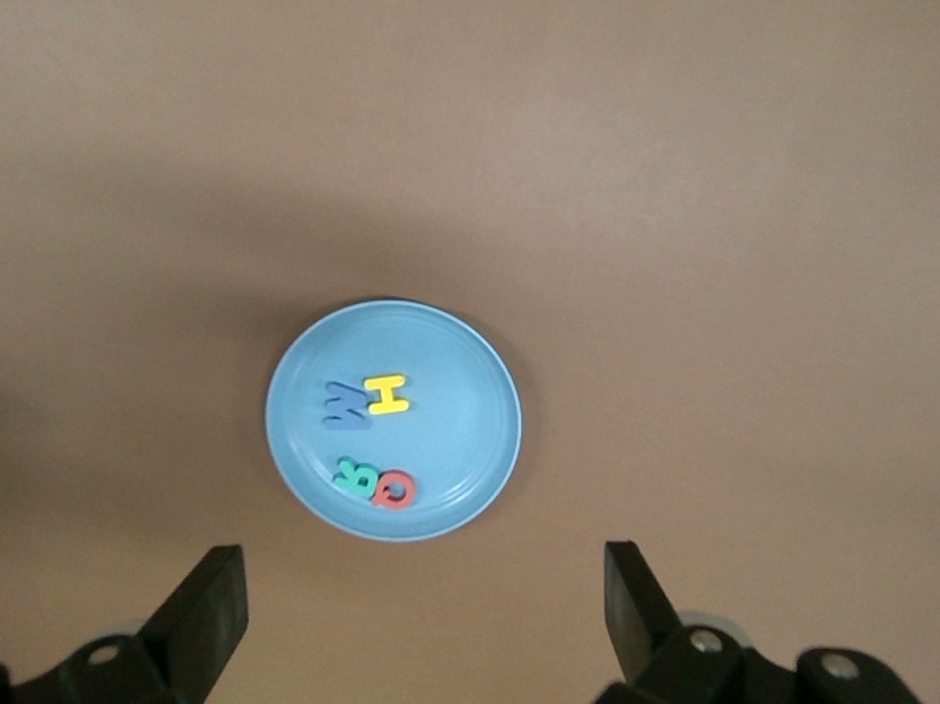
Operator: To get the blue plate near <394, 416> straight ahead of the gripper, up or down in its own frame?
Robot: down
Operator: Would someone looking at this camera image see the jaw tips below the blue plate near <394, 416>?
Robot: yes
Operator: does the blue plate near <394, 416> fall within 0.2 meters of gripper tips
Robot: no
